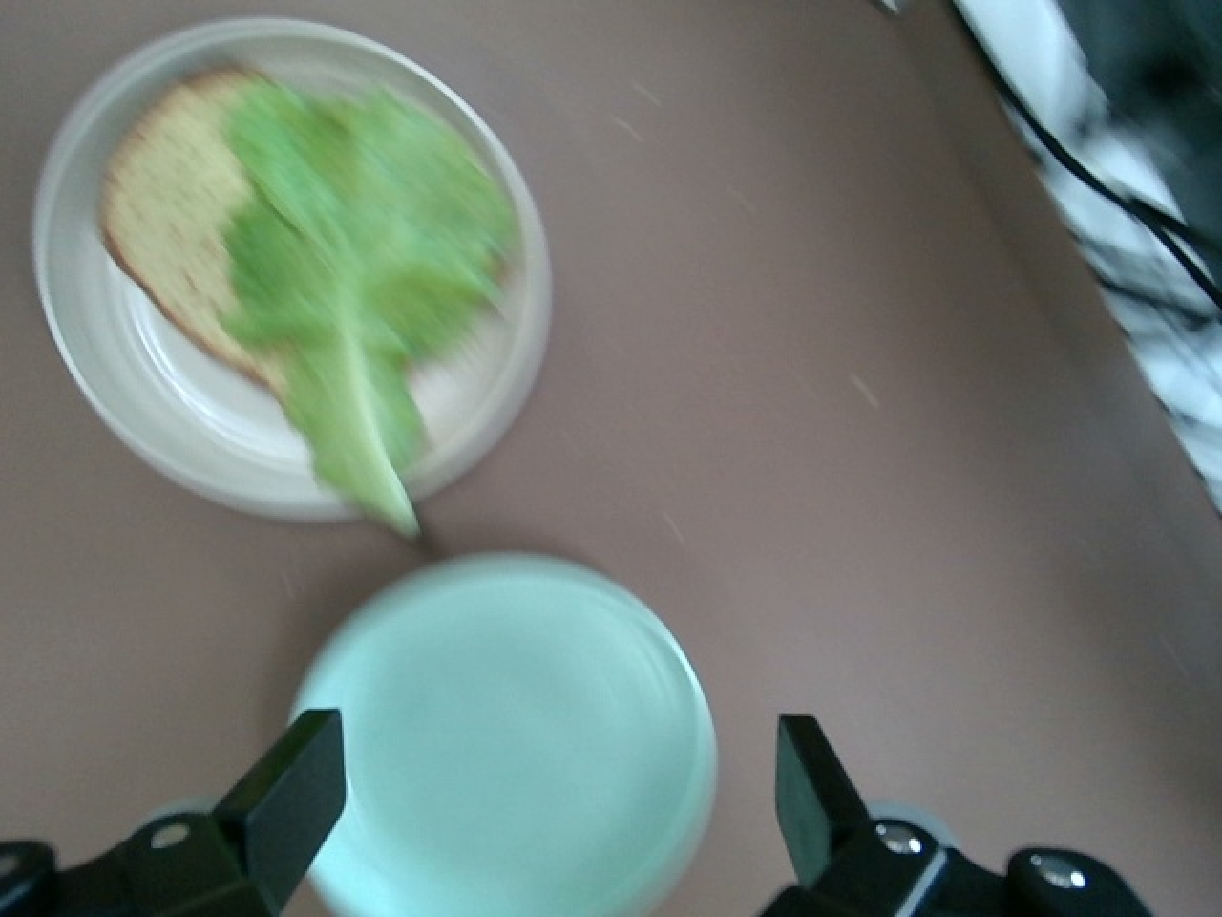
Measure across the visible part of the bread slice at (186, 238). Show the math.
Actual span ≈ 10.1 cm
Edge pixels: (176, 84), (194, 343)
Span in the image = √((194 - 176)² + (343 - 84)²) = 260 px
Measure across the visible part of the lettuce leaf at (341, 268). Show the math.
Actual span ≈ 14.1 cm
Edge pixels: (291, 420), (398, 99)
Span in the image = √((398 - 291)² + (420 - 99)²) = 338 px
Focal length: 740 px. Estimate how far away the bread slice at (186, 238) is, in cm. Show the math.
Depth = focal length · actual span / span in the image = 740 · 10.1 / 260 = 28.7 cm
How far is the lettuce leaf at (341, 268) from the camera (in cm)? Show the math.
Depth = focal length · actual span / span in the image = 740 · 14.1 / 338 = 30.9 cm
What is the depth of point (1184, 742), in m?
0.46
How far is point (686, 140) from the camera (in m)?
0.36
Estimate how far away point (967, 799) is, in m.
0.43
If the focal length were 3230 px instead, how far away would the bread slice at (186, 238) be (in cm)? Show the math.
Depth = focal length · actual span / span in the image = 3230 · 10.1 / 260 = 125.5 cm
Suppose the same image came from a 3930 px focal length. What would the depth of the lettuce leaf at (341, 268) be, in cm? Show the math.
Depth = focal length · actual span / span in the image = 3930 · 14.1 / 338 = 163.9 cm
